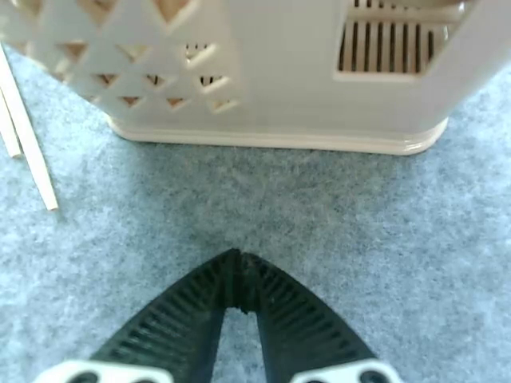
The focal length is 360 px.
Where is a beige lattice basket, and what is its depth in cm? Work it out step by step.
Location: (279, 88)
Endpoints: (53, 77), (491, 77)
Apparent size = 491 − 53 = 438 px
Actual size ≈ 12.4 cm
Depth = focal length × actual size ÷ apparent size = 360 × 12.4 ÷ 438 = 10.2 cm
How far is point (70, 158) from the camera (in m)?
0.158
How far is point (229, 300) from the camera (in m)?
0.113
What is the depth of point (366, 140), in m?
0.140
